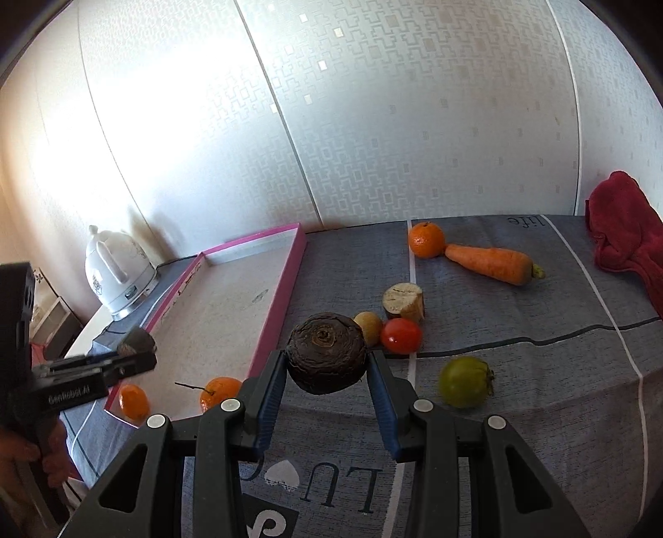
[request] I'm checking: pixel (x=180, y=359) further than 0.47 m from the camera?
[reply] no
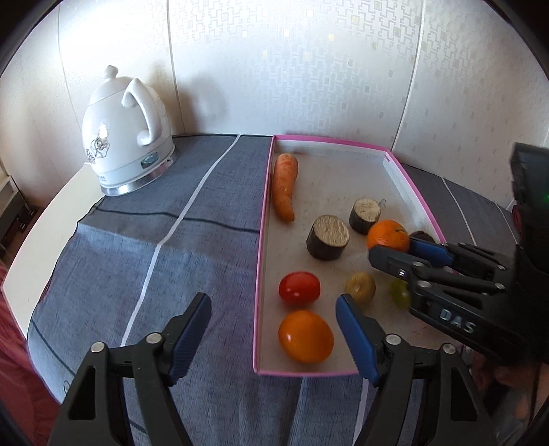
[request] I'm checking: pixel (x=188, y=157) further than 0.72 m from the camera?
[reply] no
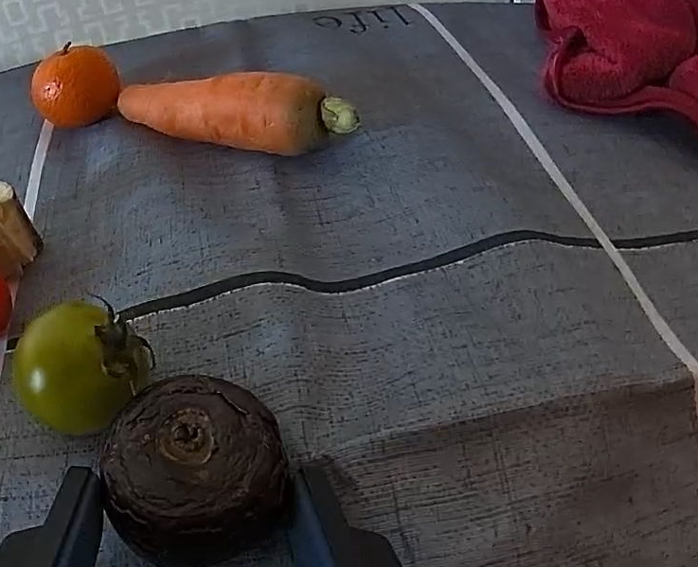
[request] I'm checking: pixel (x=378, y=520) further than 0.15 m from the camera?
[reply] no
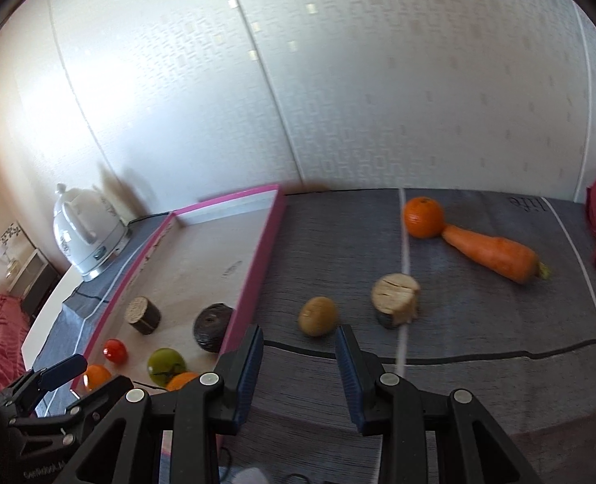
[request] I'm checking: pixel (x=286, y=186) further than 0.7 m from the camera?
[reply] no
